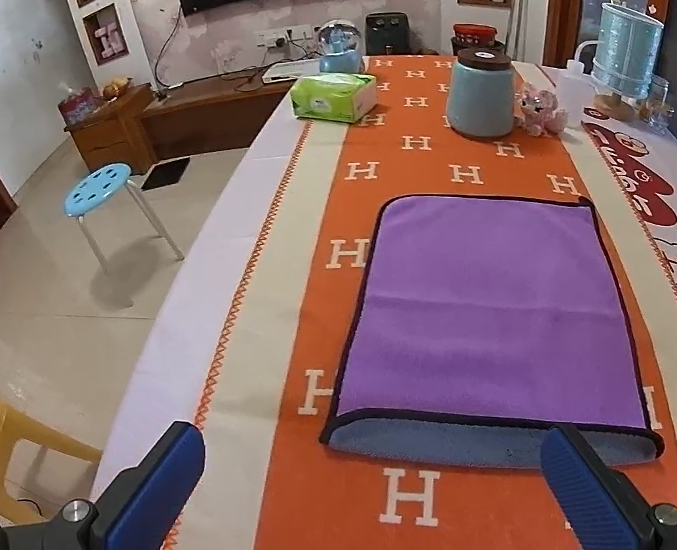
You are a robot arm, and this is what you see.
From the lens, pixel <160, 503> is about 0.08 m away.
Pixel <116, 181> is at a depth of 1.32 m.
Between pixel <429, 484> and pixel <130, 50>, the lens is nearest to pixel <429, 484>.
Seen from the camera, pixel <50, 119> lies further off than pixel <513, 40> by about 0.99 m.
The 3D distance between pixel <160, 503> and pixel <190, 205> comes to 2.04 m.
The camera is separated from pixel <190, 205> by 1.94 m.
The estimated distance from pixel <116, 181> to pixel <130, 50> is 1.46 m.
